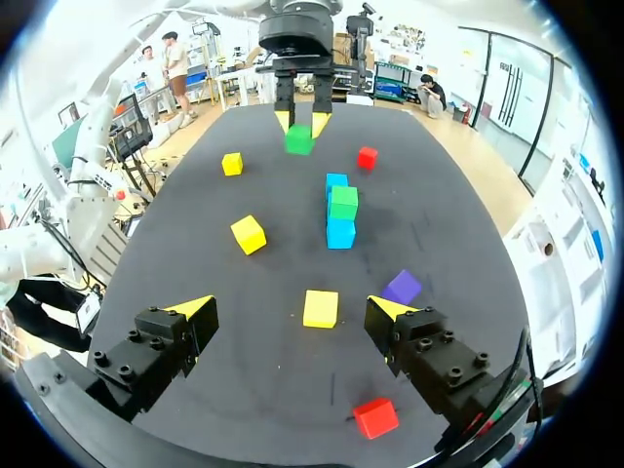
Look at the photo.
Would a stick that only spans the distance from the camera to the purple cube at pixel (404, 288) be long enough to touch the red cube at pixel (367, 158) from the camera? no
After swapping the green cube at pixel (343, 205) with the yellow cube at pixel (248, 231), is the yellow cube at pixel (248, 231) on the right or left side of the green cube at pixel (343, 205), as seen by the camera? right
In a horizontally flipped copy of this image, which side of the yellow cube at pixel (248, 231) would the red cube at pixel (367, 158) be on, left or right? left
